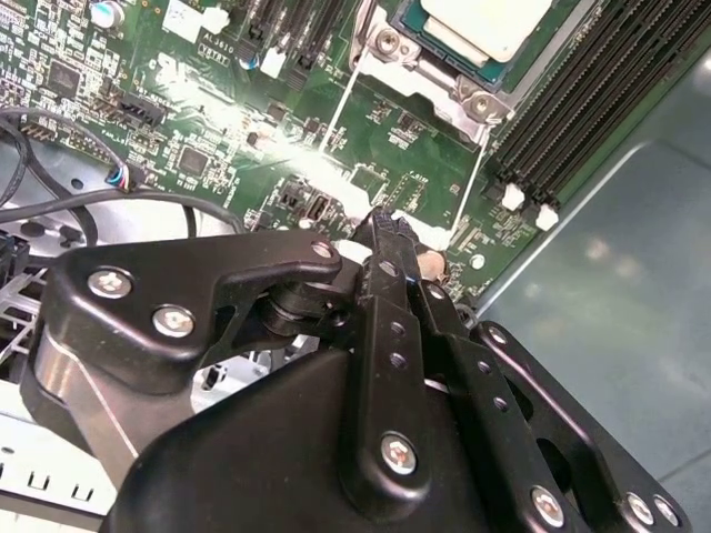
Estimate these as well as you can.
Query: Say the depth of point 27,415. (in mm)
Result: Around 173 millimetres.
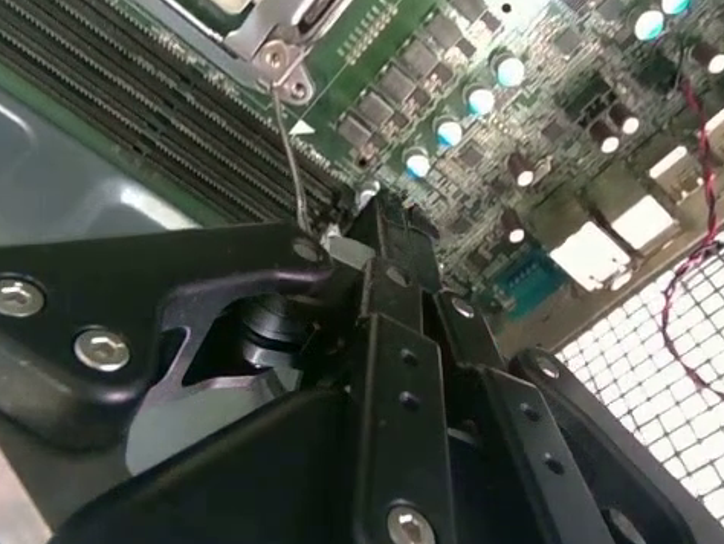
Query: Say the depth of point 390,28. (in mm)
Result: Around 184 millimetres.
